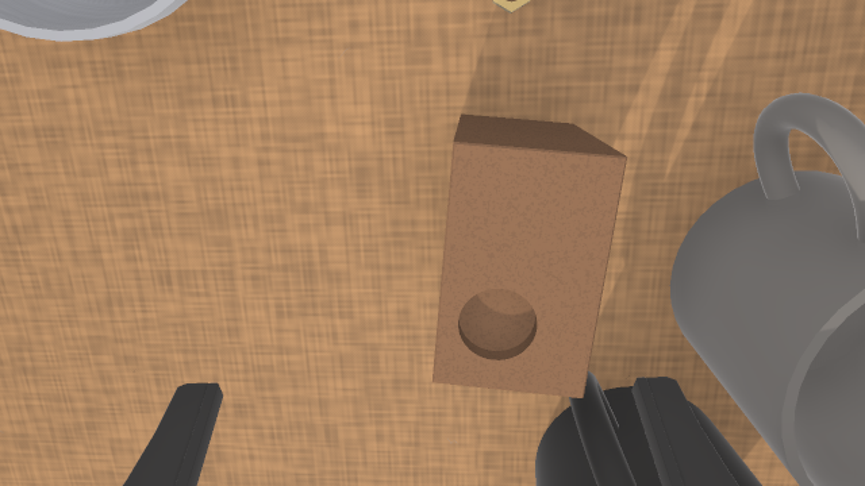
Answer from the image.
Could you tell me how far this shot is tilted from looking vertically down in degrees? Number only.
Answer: 18
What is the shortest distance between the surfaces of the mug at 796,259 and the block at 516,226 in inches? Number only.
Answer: 2
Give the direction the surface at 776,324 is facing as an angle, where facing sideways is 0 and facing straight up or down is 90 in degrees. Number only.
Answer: 0
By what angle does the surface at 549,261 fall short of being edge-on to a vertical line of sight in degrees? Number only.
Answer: 90
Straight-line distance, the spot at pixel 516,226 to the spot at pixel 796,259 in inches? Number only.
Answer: 3
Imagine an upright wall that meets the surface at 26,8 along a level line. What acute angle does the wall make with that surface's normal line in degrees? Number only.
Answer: 69
